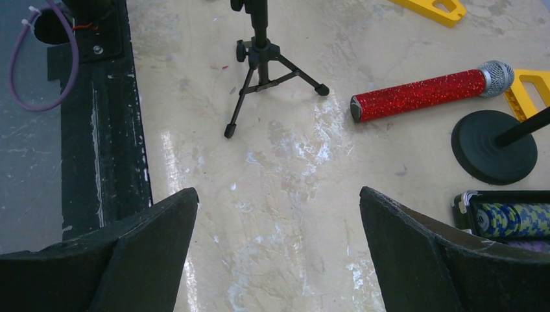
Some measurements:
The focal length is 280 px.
1. How far ahead along the tool axis is the glittery red microphone at (x=486, y=81) from the TCP? No need to be exact.
~0.26m
2. Should the jaws be shifted right to match up with the glittery red microphone at (x=486, y=81)? Reply YES or NO.
YES
3. Okay so which is closer to the fingers, the round-base stand at (x=499, y=165) or the tripod stand at (x=262, y=52)?
the tripod stand
